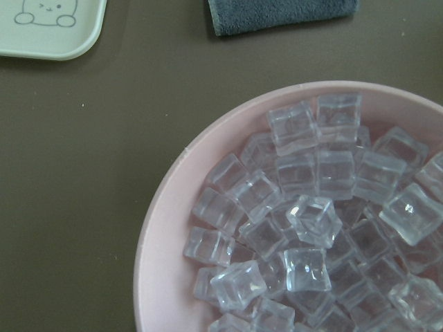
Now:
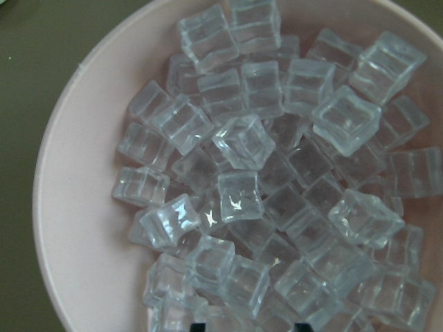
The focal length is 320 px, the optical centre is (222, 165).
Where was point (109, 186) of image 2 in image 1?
[182, 245]
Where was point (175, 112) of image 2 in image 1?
[250, 184]
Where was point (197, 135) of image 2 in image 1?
[268, 206]
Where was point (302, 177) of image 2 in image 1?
[362, 254]
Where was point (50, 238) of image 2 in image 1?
[145, 302]
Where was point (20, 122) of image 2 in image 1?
[84, 165]
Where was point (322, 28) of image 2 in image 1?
[394, 128]
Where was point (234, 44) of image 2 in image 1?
[315, 135]
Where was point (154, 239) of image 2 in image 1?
[223, 301]
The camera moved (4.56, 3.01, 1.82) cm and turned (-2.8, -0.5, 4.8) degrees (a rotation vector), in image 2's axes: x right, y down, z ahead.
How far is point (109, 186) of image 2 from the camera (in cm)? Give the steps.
In image 1: (182, 245)
Lens distortion: small
Without the rotation = (182, 245) rotated by (2.8, 0.5, -4.8) degrees = (191, 231)
Parallax in x = 191 - 109 = 82 px
Pixels from centre = 191 - 222 = -31 px
Depth = (focal length * move right - pixels from centre * move ahead) / parallax = (320 * 4.56 - (-31) * 1.82) / 82 = (1459.2 - (-56.42)) / 82 = 1515.62 / 82 = 18.5 cm
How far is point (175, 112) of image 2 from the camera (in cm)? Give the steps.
In image 1: (250, 184)
Lens distortion: small
Without the rotation = (250, 184) rotated by (2.8, 0.5, -4.8) degrees = (254, 166)
Parallax in x = 254 - 175 = 79 px
Pixels from centre = 254 - 222 = 32 px
Depth = (focal length * move right - pixels from centre * move ahead) / parallax = (320 * 4.56 - 32 * 1.82) / 79 = (1459.2 - 58.24) / 79 = 1400.96 / 79 = 17.7 cm
